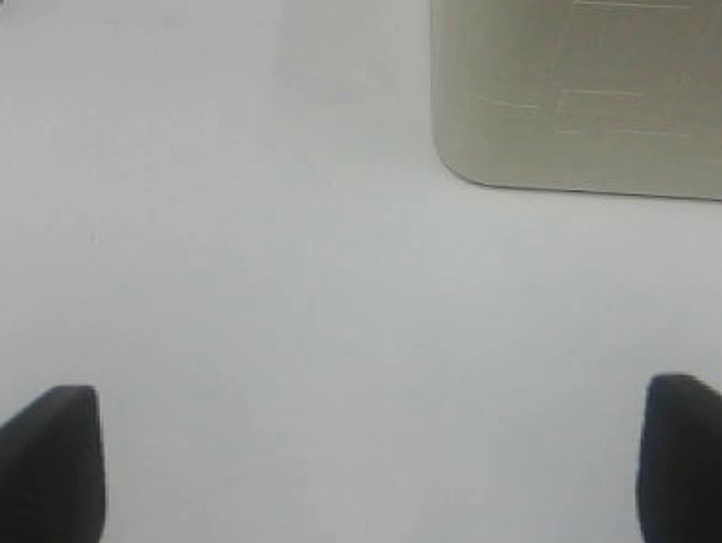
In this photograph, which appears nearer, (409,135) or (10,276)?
(10,276)

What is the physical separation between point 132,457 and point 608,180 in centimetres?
25.8

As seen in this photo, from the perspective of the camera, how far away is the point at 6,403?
388mm

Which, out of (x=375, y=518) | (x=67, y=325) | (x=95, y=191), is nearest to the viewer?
(x=375, y=518)

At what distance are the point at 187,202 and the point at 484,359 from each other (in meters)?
0.16

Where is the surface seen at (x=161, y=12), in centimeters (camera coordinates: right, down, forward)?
(-11.7, -15.2, 53.4)

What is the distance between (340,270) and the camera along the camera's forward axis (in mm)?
435

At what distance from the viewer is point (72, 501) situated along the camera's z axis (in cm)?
10.9

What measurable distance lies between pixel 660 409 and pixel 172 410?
301 mm

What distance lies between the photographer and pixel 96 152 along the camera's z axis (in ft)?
1.54

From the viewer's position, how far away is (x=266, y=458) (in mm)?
380

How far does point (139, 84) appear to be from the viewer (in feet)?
1.64

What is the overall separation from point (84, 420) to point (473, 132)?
1.137 feet

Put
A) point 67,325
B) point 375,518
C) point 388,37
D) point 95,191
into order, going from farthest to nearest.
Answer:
point 388,37, point 95,191, point 67,325, point 375,518

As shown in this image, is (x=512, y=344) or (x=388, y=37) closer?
(x=512, y=344)

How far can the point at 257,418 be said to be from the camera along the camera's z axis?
38.9 centimetres

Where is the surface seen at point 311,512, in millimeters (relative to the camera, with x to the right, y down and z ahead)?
(-19, 93, 368)

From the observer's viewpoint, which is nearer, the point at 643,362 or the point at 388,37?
the point at 643,362

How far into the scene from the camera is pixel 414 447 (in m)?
0.39

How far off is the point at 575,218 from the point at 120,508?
0.820 ft

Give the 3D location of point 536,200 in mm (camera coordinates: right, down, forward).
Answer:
(89, -36, 465)

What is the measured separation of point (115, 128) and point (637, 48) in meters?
0.26

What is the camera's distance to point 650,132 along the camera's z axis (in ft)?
1.39
